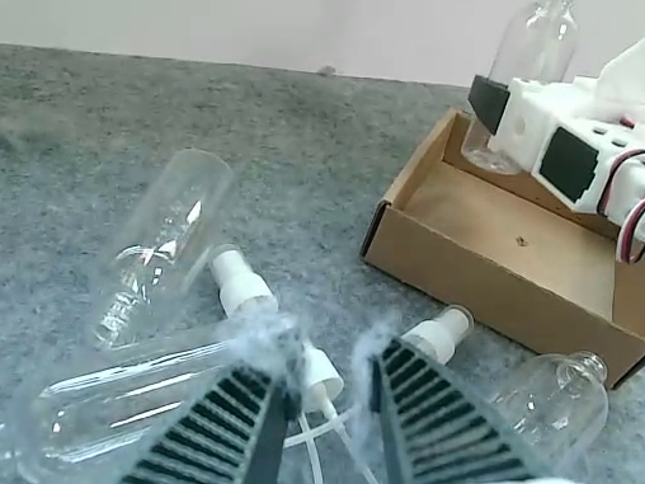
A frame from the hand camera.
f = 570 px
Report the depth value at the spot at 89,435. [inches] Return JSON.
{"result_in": 8.3}
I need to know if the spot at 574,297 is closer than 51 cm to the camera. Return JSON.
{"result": true}
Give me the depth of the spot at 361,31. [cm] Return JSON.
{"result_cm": 48.2}
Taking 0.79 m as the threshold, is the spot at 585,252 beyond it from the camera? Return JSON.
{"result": false}
